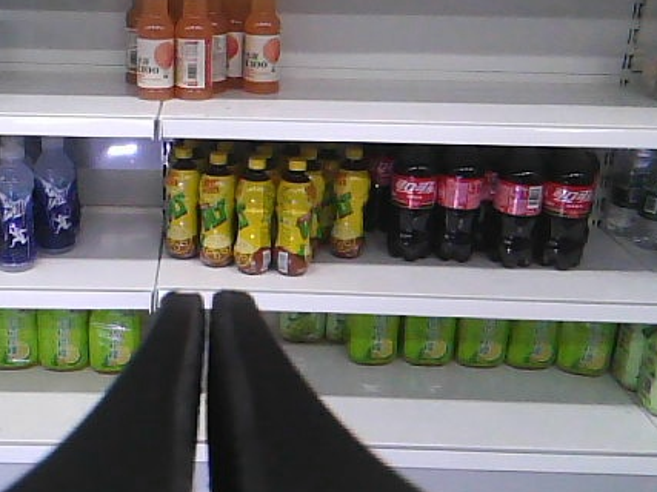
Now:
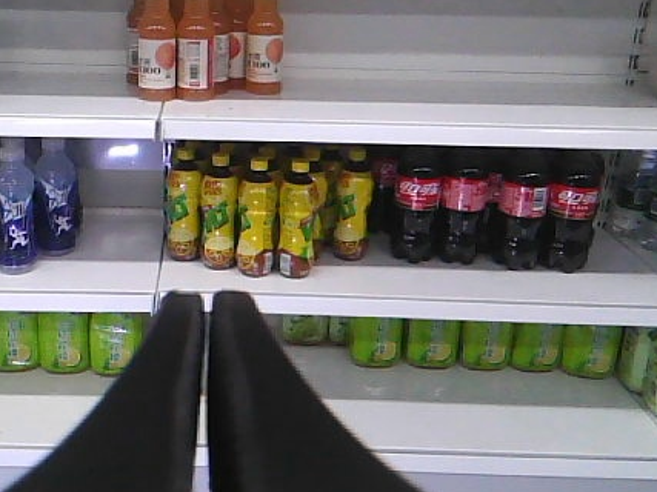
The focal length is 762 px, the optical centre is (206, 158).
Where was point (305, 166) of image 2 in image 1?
[302, 165]
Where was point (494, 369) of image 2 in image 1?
[490, 366]
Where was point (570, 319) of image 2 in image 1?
[564, 316]
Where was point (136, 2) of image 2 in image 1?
[135, 2]
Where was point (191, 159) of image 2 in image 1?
[189, 157]
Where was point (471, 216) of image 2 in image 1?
[467, 214]
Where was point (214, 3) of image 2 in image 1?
[212, 4]
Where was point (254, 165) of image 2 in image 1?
[252, 163]
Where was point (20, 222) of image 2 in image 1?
[20, 220]
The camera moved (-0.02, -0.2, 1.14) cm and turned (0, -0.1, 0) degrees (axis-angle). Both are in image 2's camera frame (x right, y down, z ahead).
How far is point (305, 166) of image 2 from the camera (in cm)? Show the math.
Match in image 1: (302, 165)
Lens distortion: small
With the camera's turn undone = (302, 165) rotated by (0, 0.1, 0) degrees = (303, 165)
Parallax in x = 303 - 305 = -2 px, too small to triangulate
Depth ≈ 125.4 cm
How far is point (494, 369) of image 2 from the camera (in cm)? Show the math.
Match in image 1: (490, 366)
Lens distortion: small
With the camera's turn undone = (490, 366) rotated by (0, 0.1, 0) degrees = (492, 366)
Parallax in y = 366 - 369 = -3 px, too small to triangulate
Depth ≈ 148.8 cm
